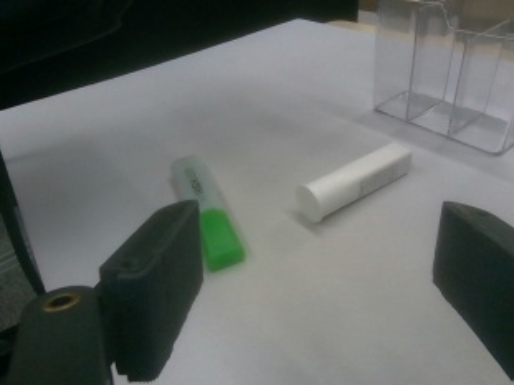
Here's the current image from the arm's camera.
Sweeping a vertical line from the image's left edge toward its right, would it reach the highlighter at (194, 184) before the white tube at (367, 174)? Yes.
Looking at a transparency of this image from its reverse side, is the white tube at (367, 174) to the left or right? Left.
